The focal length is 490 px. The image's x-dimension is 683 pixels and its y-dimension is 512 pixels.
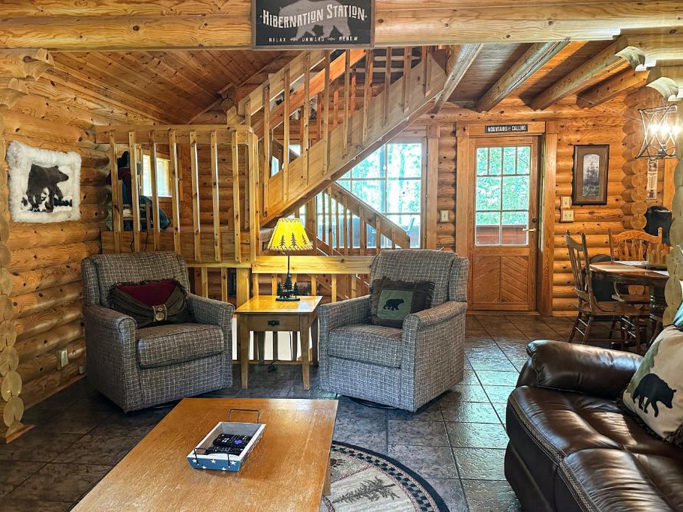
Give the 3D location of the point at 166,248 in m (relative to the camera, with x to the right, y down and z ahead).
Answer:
(-1.46, -0.06, 4.05)

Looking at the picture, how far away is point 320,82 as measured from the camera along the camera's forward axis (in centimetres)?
540

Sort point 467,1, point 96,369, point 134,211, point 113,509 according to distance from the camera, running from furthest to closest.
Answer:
point 134,211 → point 96,369 → point 467,1 → point 113,509

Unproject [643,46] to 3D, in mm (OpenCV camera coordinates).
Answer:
(1705, -1181, 2769)

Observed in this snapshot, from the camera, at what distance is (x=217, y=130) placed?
12.6ft

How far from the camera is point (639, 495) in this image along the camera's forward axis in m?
1.34

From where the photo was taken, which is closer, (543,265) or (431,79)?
(431,79)

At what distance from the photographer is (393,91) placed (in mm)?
4616

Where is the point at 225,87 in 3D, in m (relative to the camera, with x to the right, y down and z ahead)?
(-1.39, -2.02, 5.83)

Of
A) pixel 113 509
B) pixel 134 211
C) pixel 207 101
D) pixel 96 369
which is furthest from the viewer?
pixel 207 101

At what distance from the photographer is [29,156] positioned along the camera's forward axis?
313 cm

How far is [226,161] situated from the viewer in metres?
6.12

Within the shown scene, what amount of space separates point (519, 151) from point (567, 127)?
58 centimetres

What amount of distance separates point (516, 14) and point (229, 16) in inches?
62.8

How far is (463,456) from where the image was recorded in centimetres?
253

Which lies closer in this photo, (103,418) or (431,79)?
(103,418)

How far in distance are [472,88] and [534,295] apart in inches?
103

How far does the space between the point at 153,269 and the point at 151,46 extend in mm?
1564

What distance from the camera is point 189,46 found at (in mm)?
2806

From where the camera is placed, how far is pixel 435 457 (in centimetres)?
251

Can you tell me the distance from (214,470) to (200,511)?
8.6 inches

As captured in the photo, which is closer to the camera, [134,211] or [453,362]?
[453,362]

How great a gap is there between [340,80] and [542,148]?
2.59 meters
